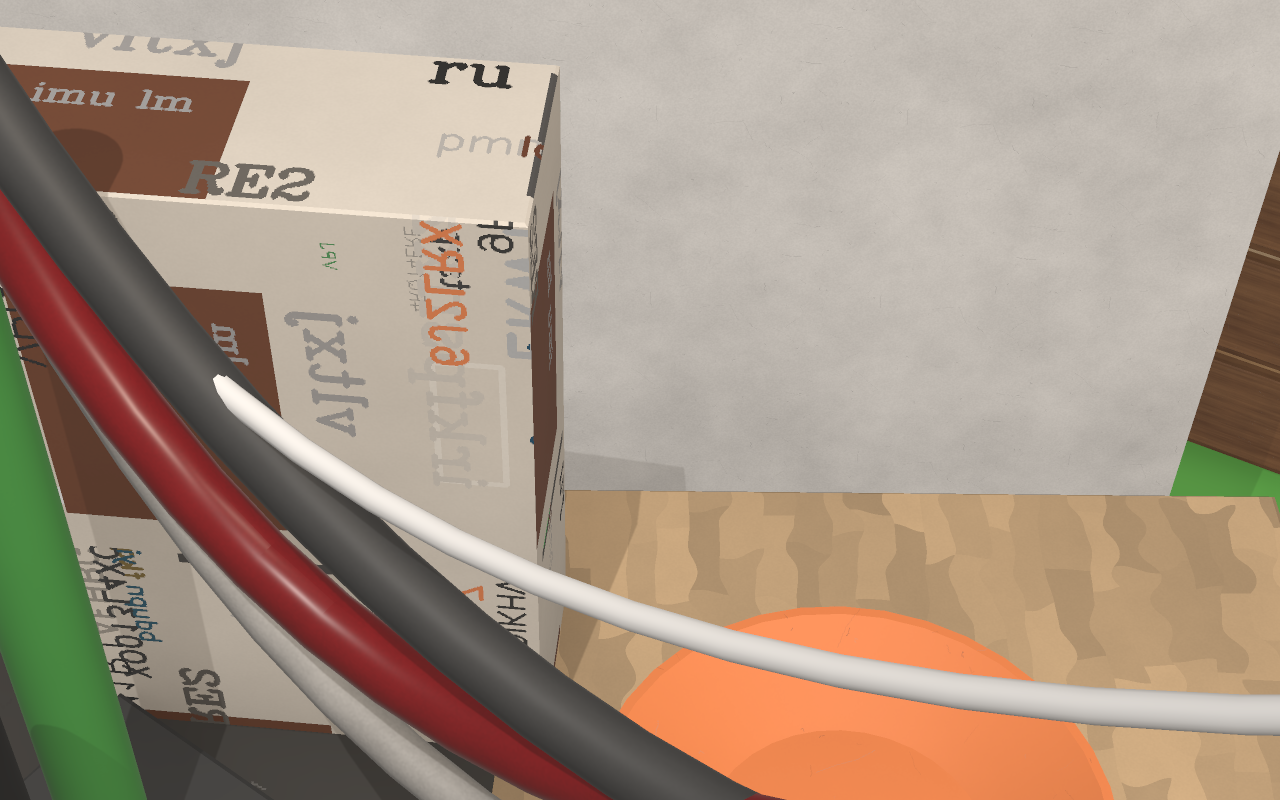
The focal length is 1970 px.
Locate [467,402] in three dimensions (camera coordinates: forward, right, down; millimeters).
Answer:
(498, -44, 1)

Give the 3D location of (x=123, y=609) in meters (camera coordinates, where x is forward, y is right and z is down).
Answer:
(0.573, -0.151, 0.061)

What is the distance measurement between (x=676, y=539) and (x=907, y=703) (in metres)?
0.102

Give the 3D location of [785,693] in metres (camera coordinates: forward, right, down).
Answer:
(0.612, 0.045, 0.091)

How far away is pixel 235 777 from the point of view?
581 mm

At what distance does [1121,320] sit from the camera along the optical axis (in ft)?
2.556

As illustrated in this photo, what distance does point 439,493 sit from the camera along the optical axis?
1.720 ft

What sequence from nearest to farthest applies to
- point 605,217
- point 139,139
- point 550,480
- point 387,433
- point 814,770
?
point 139,139
point 387,433
point 550,480
point 814,770
point 605,217

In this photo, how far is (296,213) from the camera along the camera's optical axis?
458 millimetres

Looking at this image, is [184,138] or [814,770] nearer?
[184,138]

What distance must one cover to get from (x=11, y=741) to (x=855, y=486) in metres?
0.382

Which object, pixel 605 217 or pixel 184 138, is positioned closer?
pixel 184 138

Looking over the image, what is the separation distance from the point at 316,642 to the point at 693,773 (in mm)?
85

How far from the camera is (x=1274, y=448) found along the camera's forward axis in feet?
5.445

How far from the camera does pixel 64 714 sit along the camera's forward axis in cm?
48.9

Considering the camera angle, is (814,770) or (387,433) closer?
(387,433)

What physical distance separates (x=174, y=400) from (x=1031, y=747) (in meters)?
0.331

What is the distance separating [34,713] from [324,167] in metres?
0.155

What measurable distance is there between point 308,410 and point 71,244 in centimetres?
16.5

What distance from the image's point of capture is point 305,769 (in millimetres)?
601

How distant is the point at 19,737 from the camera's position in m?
0.607

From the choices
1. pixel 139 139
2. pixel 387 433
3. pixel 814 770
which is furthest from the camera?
pixel 814 770

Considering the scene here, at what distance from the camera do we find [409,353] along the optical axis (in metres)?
0.487
